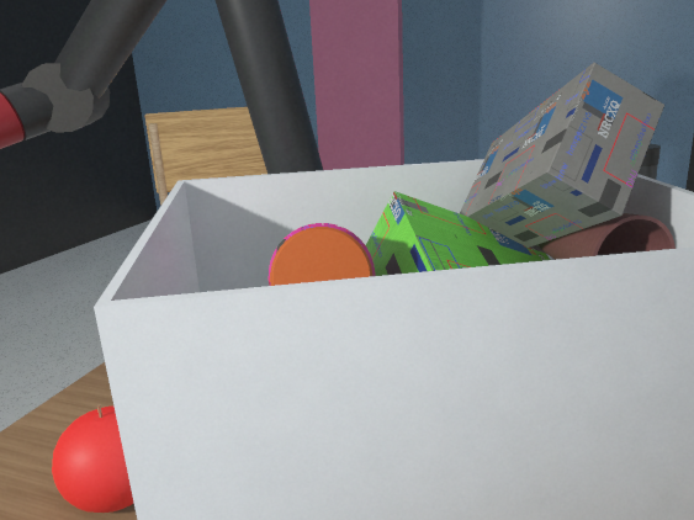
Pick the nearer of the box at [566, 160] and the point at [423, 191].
box at [566, 160]
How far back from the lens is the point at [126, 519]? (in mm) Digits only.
459
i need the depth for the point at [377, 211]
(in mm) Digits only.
599
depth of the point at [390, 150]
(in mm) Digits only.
1942
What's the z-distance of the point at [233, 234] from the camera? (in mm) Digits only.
588
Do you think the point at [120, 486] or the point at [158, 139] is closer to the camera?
point at [120, 486]
